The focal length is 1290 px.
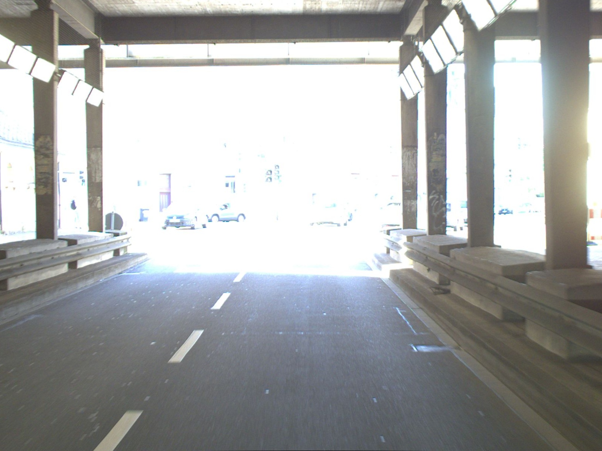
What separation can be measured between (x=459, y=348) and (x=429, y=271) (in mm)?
9863

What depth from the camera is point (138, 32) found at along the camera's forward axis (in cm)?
3287

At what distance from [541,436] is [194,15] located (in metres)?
25.0

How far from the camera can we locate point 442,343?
1440cm

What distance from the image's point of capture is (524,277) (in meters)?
13.9

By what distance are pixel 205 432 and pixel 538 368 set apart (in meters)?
3.26

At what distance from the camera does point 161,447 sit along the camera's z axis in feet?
26.6

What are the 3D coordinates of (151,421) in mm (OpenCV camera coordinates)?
(-1062, 1386, 9179)

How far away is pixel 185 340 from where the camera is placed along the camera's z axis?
1463 cm

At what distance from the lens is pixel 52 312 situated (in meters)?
19.1

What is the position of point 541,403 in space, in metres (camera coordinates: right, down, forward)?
(1.81, 1.33, 9.68)

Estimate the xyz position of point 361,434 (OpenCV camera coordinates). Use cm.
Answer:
(40, 140, 870)

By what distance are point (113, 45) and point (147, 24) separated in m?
1.37

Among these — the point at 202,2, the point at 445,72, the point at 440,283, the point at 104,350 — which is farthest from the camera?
the point at 202,2

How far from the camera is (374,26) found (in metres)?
32.8

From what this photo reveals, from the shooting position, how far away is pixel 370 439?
853 centimetres

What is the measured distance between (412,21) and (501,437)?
82.0ft

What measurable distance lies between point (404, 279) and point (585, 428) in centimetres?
1635

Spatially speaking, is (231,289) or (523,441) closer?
(523,441)

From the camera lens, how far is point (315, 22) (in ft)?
108

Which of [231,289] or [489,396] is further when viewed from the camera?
[231,289]

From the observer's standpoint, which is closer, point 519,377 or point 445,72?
point 519,377

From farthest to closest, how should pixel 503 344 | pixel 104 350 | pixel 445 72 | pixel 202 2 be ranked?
pixel 202 2, pixel 445 72, pixel 104 350, pixel 503 344
